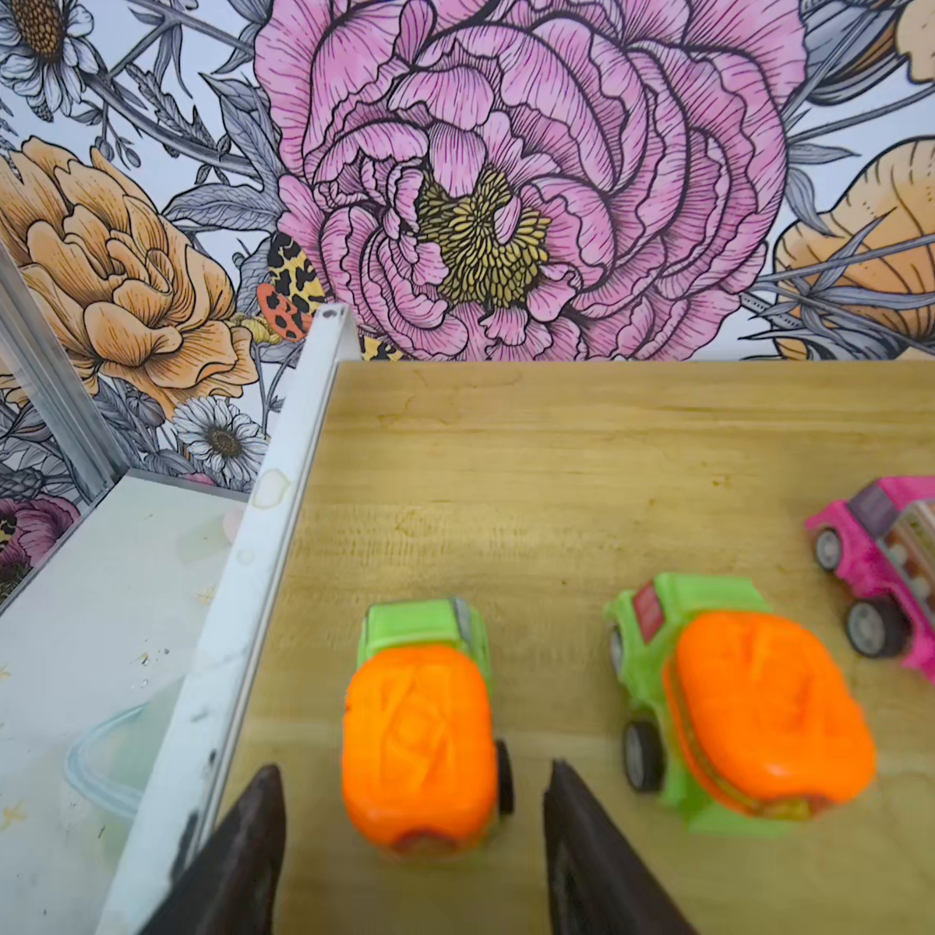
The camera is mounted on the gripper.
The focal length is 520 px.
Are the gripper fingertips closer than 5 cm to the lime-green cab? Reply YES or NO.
YES.
